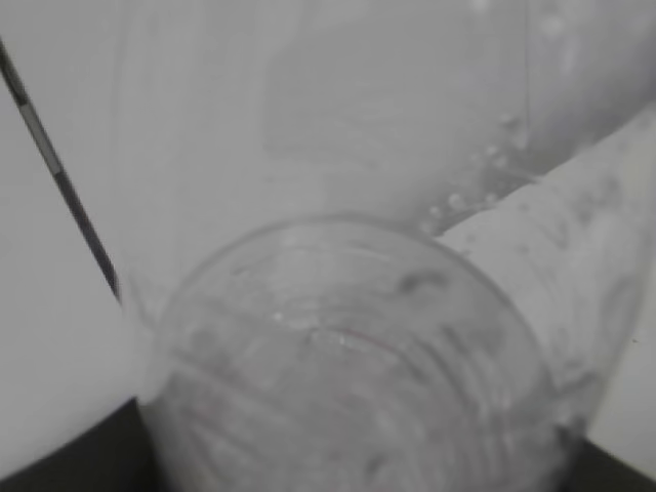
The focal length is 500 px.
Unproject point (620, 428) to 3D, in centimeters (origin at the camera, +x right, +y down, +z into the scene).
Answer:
(14.3, 9.7, 24.8)

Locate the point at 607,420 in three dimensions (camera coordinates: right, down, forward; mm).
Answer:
(140, 96, 254)

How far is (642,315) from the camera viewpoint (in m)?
0.305

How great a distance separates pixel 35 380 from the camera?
322 millimetres

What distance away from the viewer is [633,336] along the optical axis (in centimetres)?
29.5

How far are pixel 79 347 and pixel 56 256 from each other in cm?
6.7

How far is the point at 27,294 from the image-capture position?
0.302m

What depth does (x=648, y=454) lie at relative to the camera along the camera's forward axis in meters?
0.232

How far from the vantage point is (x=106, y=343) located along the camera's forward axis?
338 millimetres

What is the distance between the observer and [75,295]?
316 millimetres

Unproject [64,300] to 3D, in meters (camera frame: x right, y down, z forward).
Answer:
(-0.163, 0.044, 0.314)

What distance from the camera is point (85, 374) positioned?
0.338 m

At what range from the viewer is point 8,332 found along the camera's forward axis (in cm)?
30.5
